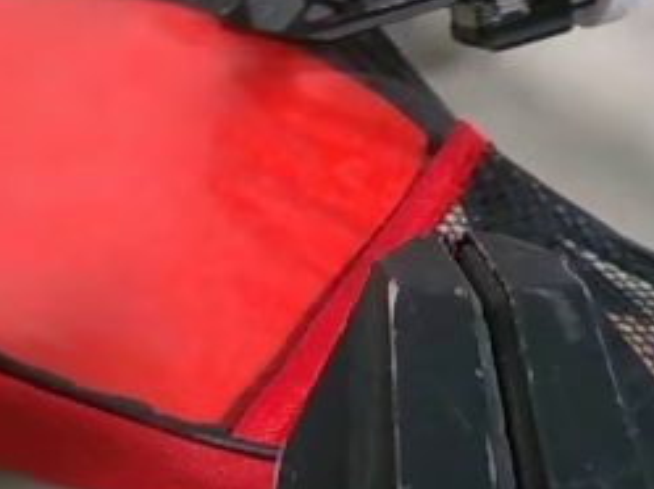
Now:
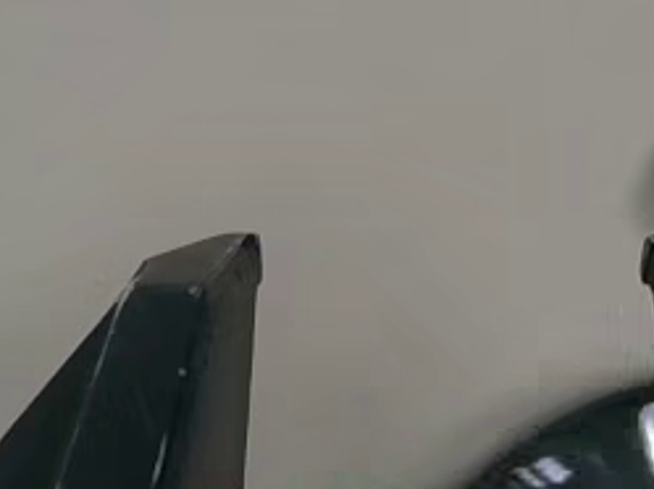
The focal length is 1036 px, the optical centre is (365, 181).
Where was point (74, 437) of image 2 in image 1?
on the gripper
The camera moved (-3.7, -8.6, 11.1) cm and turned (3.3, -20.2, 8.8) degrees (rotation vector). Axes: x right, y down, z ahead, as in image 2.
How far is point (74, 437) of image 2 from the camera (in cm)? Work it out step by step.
Same point in image 1: it moves with the camera, so can't triangulate
Estimated depth ≈ 6.6 cm
